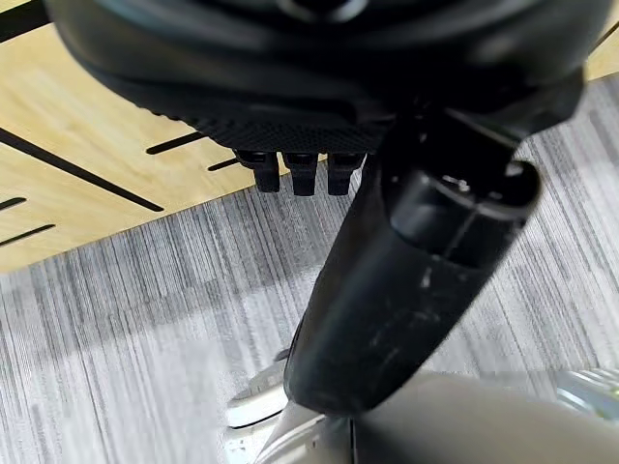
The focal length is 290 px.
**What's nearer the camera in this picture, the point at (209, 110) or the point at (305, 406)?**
point at (209, 110)

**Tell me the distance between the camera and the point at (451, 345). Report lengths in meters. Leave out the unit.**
0.610

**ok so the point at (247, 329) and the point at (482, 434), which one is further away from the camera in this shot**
point at (247, 329)

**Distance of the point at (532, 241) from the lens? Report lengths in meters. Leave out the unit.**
0.637

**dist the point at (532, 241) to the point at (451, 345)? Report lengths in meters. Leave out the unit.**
0.286

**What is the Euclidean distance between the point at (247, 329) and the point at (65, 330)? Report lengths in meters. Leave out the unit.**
0.395

